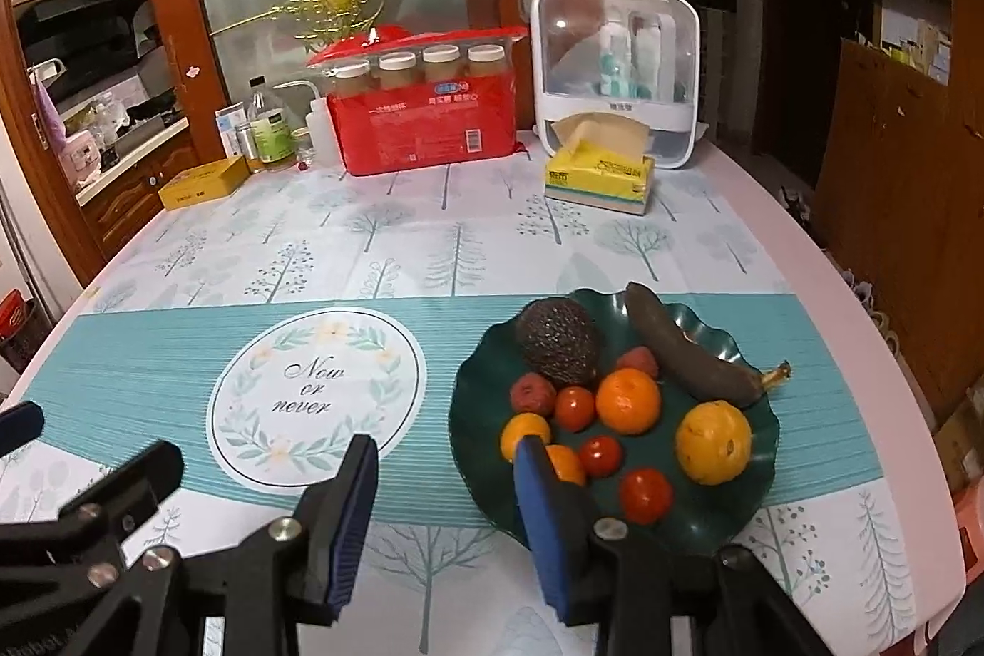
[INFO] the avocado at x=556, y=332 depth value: 29.3 cm
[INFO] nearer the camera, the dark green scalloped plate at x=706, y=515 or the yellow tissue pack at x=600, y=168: the dark green scalloped plate
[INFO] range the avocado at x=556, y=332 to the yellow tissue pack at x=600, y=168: 30.5 cm
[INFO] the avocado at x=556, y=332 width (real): 5.8 cm
